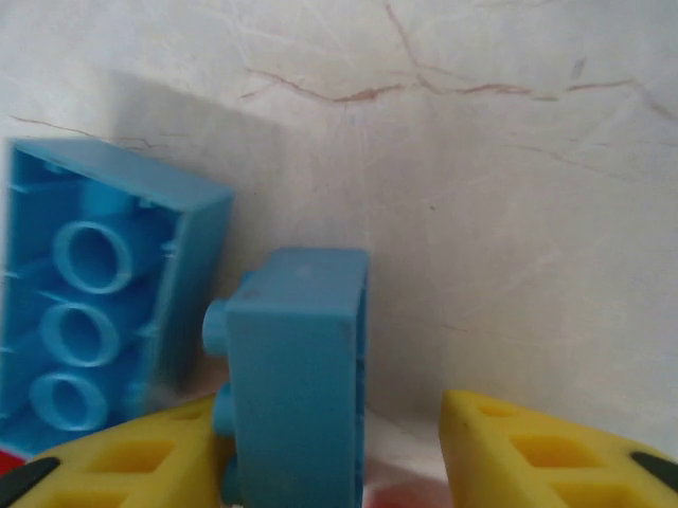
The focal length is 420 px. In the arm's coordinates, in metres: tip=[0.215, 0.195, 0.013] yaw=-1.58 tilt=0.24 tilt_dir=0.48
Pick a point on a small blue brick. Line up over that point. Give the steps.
Small blue brick: pixel (297, 372)
Spot straight below the gripper: (340, 412)
Error right in the picture ≈ -0.003 m
Error up in the picture ≈ 0.025 m
Picture right, in the arm's axes = (cos(yaw), sin(yaw)) = (cos(-1.58), sin(-1.58)) = (-0.009, -1.000)
Picture up, in the arm's axes = (-sin(yaw), cos(yaw)) = (1.000, -0.009)
Move = error right × picture right + error up × picture up = -0.003 × (-0.009, -1.000) + 0.025 × (1.000, -0.009) = (0.025, 0.003) m
Target = tip + move = (0.215, 0.195) + (0.025, 0.003) = (0.240, 0.198) m
Distance to move = √(0.025² + 0.003²) = 0.025 m
Lined up before the move (within 0.02 m)? 0.025 ≥ 0.02, so no
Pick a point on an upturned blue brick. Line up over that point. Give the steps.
Upturned blue brick: pixel (94, 318)
Spot straight below the gripper: (340, 412)
Error right in the picture ≈ -0.041 m
Error up in the picture ≈ 0.029 m
Picture right, in the arm's axes = (cos(yaw), sin(yaw)) = (cos(-1.58), sin(-1.58)) = (-0.009, -1.000)
Picture up, in the arm's axes = (-sin(yaw), cos(yaw)) = (1.000, -0.009)
Move = error right × picture right + error up × picture up = -0.041 × (-0.009, -1.000) + 0.029 × (1.000, -0.009) = (0.029, 0.041) m
Target = tip + move = (0.215, 0.195) + (0.029, 0.041) = (0.244, 0.236) m
Distance to move = √(0.029² + 0.041²) = 0.050 m
Lined up before the move (within 0.02 m)? 0.050 ≥ 0.02, so no
